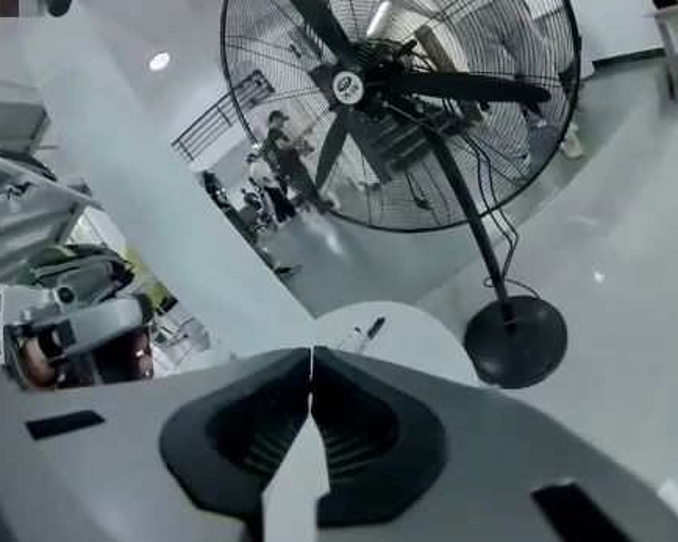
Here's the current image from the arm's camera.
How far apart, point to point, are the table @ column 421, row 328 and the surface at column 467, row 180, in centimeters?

about 37 cm

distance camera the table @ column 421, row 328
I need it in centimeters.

about 38 cm

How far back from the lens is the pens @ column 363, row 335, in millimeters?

about 442 mm

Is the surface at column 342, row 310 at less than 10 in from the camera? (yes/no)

no

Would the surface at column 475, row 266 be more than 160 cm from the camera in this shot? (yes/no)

no

